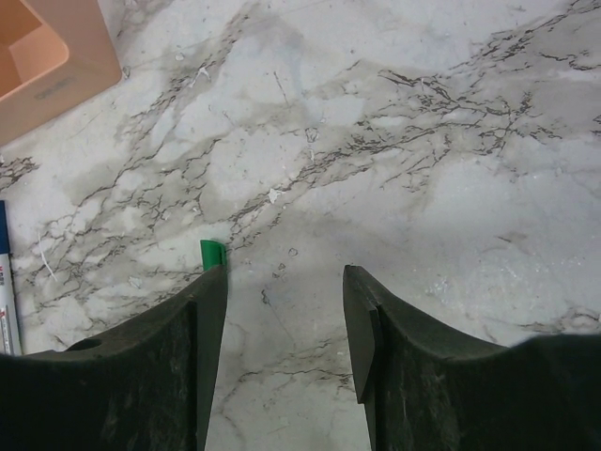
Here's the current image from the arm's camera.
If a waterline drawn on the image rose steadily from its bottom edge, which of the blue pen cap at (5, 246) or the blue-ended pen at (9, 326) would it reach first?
the blue-ended pen

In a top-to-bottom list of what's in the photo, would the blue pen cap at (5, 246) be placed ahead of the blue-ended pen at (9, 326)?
yes

